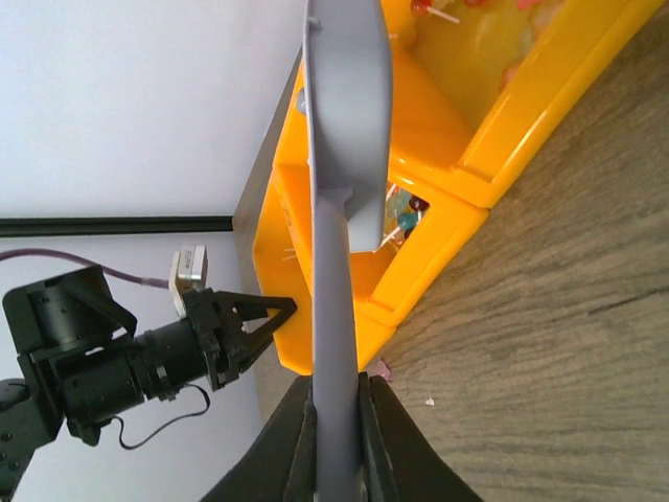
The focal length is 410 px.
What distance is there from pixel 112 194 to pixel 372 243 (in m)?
0.77

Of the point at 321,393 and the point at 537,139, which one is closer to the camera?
the point at 321,393

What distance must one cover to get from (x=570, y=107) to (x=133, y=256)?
867 millimetres

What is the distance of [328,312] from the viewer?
94 mm

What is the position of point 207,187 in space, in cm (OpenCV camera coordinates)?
(-25.2, -12.7, 82.1)

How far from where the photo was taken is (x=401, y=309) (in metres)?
0.28

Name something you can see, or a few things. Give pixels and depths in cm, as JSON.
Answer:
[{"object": "grey scoop", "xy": [345, 126], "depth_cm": 11.6}]

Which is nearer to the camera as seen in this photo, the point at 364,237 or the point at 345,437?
the point at 345,437

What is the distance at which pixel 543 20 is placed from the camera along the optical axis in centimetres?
20.2

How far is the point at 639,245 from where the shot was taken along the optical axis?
17.6cm

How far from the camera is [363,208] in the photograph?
0.14 metres

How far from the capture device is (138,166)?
0.72 meters

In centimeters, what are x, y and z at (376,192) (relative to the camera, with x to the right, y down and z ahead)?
(1.4, -1.9, 13.2)

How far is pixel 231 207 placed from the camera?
3.005ft

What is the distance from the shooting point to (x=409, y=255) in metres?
0.25

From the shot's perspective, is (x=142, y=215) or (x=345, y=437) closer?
(x=345, y=437)

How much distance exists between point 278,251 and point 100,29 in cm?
33.4

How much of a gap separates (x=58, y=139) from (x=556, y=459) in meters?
0.73
